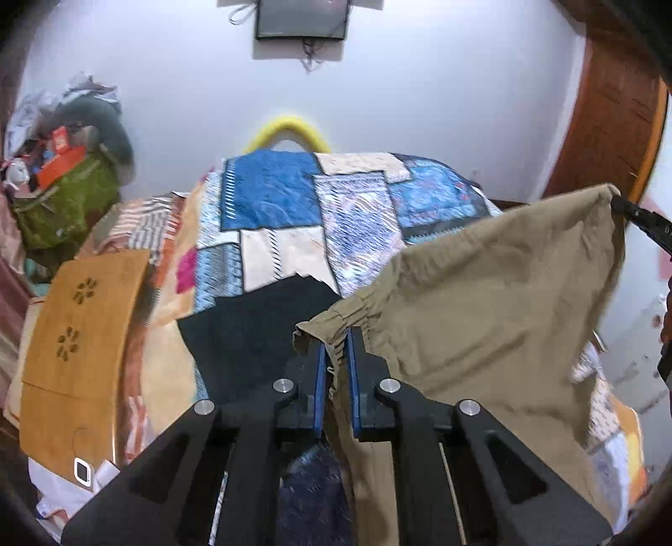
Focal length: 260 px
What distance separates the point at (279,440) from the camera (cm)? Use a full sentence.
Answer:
From the viewpoint of this photo, the point at (279,440) is 6.0 cm away.
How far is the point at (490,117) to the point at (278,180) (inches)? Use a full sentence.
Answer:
The distance of the point at (490,117) from the point at (278,180) is about 60.4 in.
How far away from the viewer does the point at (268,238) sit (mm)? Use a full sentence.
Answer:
The point at (268,238) lies at roughly 463 mm from the camera.
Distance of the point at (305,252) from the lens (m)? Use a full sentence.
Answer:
The distance from the camera to the point at (305,252) is 0.478 m.
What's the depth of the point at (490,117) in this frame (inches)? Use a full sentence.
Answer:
The distance between the lens and the point at (490,117) is 48.2 in.
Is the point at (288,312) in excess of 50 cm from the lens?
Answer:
No
